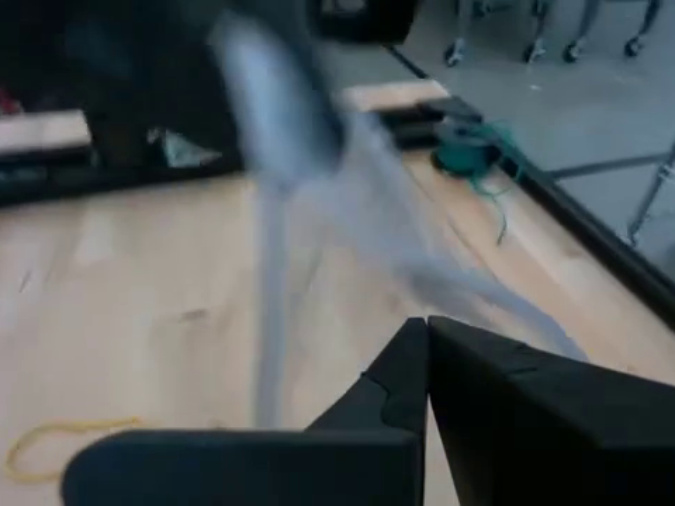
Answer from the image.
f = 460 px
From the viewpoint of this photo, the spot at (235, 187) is 452 millimeters away.
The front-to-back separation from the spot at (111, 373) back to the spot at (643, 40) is 2999 millimeters.
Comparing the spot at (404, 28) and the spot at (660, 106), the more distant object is the spot at (660, 106).
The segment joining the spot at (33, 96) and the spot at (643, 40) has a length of 4331 millimeters.
